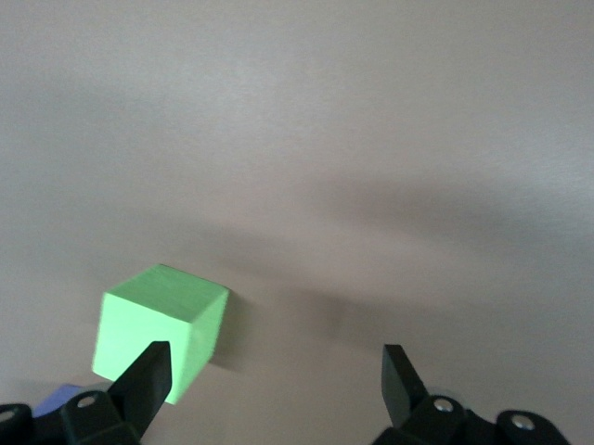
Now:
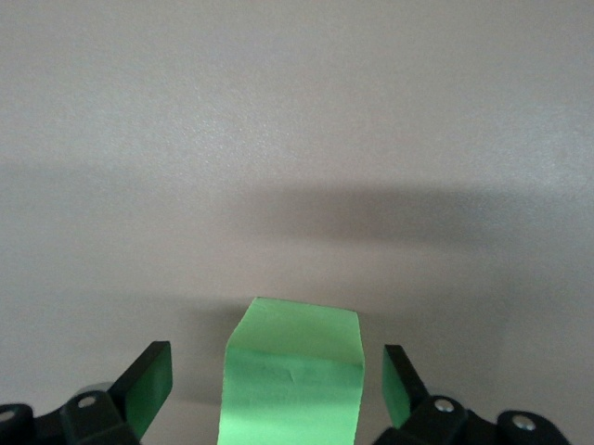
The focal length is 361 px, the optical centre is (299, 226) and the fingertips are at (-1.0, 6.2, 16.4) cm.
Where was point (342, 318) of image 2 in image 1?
[210, 291]
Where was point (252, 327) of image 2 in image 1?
[134, 284]
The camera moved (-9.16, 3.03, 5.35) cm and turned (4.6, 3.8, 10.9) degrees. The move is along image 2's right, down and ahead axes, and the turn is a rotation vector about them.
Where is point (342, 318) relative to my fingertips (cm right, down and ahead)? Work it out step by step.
Match in image 1: (210, 291)
Lens distortion: small
With the camera's turn undone = (210, 291) rotated by (-4.6, -3.8, -10.9) degrees = (200, 341)
Parallax in x = 200 - 342 = -142 px
Pixels from centre = 200 - 299 = -99 px
Depth = (focal length · move right - pixels from centre · move ahead) / parallax = (361 · (-9.16) - (-99) · 5.35) / (-142) = (-3306.76 - (-529.65)) / (-142) = -2777.11 / (-142) = 19.6 cm
Right of the camera = (x - centre x) · depth / focal length = (342 - 299) · 19.6 / 361 = 2.3 cm
Down from the camera = (y - centre y) · depth / focal length = (318 - 226) · 19.6 / 361 = 5.0 cm
Offset = (right, down, depth) - fingertips = (2.3, 5.0, 19.6) - (-1.0, 6.2, 16.4) = (3.3, -1.2, 3.2) cm
Between the fingers? no
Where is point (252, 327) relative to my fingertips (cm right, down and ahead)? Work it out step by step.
Match in image 1: (134, 284)
Lens distortion: small
With the camera's turn undone = (134, 284) rotated by (-4.6, -3.8, -10.9) degrees = (118, 351)
Parallax in x = 118 - 252 = -134 px
Pixels from centre = 118 - 299 = -181 px
Depth = (focal length · move right - pixels from centre · move ahead) / parallax = (361 · (-9.16) - (-181) · 5.35) / (-134) = (-3306.76 - (-968.35)) / (-134) = -2338.41 / (-134) = 17.5 cm
Right of the camera = (x - centre x) · depth / focal length = (252 - 299) · 17.5 / 361 = -2.3 cm
Down from the camera = (y - centre y) · depth / focal length = (327 - 226) · 17.5 / 361 = 4.9 cm
Offset = (right, down, depth) - fingertips = (-2.3, 4.9, 17.5) - (-1.0, 6.2, 16.4) = (-1.3, -1.3, 1.1) cm
Between the fingers? maybe
